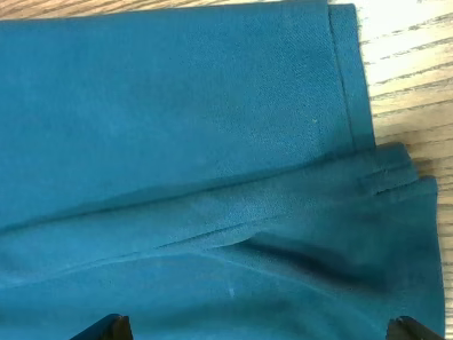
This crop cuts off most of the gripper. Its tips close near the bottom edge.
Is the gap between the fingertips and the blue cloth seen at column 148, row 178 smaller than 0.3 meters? Yes
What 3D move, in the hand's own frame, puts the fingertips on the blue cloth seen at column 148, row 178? Left: 0.076 meters, then down: 0.021 meters, then forward: 0.167 meters
